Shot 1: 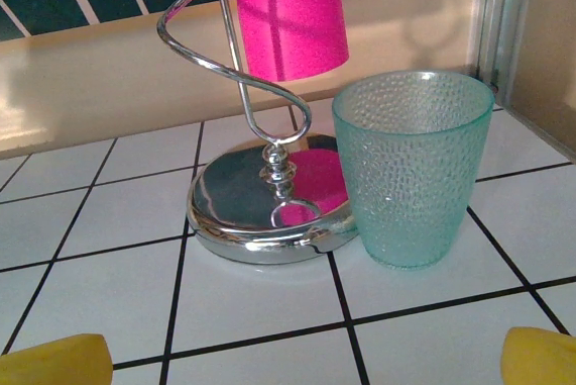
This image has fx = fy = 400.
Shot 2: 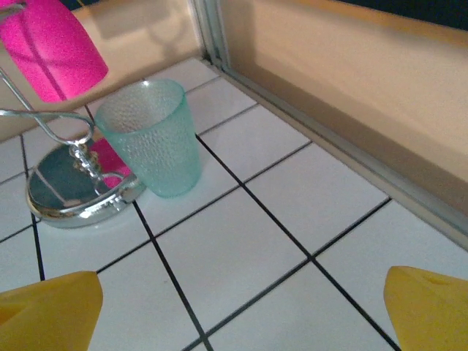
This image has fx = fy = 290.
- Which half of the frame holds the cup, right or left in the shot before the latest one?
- Right.
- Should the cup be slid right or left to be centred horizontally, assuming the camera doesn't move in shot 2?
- Right.
